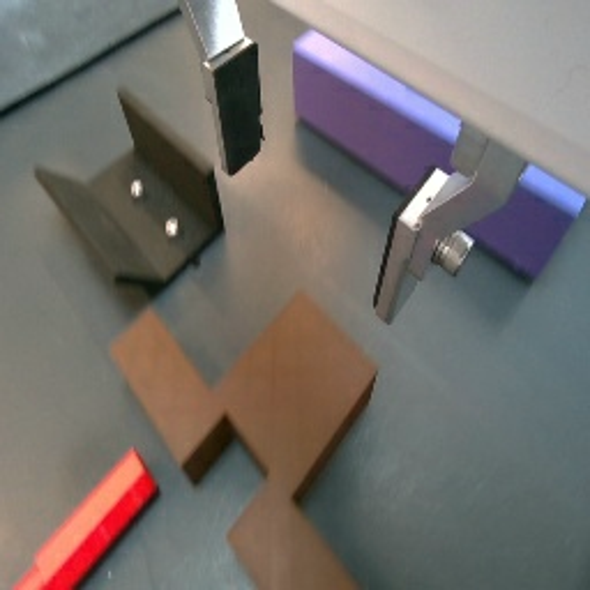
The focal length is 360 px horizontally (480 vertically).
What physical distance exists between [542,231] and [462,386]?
0.300 feet

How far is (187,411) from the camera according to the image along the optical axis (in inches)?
7.46

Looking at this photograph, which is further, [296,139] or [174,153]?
[296,139]

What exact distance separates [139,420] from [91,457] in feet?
0.099

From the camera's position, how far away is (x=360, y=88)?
27.8cm

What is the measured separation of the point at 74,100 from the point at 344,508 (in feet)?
1.309

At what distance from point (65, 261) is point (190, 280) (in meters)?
0.103

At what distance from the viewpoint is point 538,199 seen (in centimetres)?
22.0

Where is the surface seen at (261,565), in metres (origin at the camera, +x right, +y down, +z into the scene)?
(-0.012, 0.089, 0.157)

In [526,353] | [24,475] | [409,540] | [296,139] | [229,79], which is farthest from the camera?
[296,139]

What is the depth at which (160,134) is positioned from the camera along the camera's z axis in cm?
27.1

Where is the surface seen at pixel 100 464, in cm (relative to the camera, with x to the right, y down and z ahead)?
(-11.0, 7.5, 20.8)

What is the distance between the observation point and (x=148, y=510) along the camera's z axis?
0.196 m

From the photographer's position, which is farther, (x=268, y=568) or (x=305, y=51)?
(x=305, y=51)

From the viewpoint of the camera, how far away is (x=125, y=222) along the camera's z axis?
0.287 m

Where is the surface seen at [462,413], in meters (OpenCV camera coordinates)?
(0.104, 0.054, 0.214)

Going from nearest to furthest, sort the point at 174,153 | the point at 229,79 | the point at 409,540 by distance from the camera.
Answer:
the point at 229,79, the point at 409,540, the point at 174,153

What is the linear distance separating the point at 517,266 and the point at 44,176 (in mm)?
349

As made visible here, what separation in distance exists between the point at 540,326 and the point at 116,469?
26.9cm

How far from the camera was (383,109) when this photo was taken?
0.889 ft

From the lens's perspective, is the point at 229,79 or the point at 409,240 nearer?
the point at 409,240

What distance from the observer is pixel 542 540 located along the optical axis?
0.601ft

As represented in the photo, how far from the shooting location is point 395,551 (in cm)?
18.3
